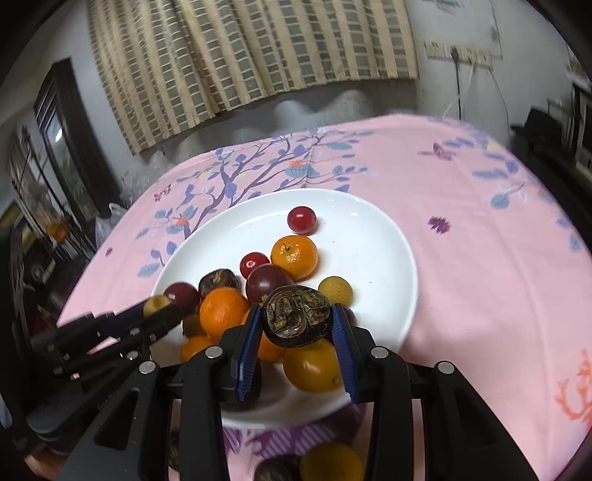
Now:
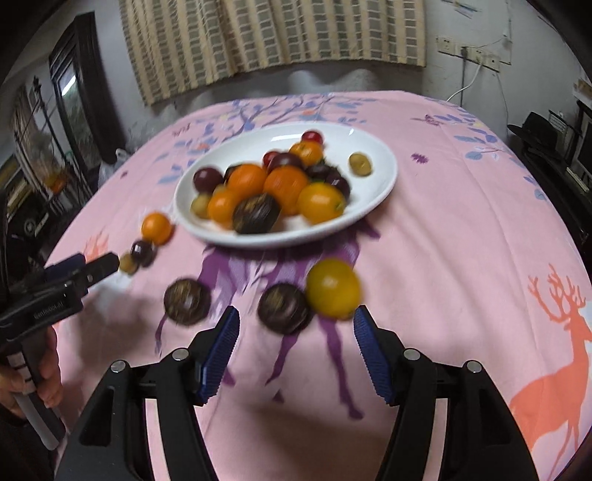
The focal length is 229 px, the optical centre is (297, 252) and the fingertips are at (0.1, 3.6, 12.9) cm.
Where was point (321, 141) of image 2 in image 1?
[313, 220]
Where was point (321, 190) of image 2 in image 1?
[315, 356]
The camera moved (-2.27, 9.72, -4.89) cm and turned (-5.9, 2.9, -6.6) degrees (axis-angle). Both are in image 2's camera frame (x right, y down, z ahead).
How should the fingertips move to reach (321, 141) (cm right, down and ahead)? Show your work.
In image 1: (313, 220)
Lens distortion: too large to triangulate
Estimated depth ≈ 28.9 cm
Right of the camera ≈ 3.3 cm
Down from the camera ≈ -15.4 cm
Offset = (right, down, depth) − fingertips = (3.3, -15.4, 28.9) − (0.1, 3.6, 12.9) = (3.2, -19.0, 16.0) cm
Between the fingers? no
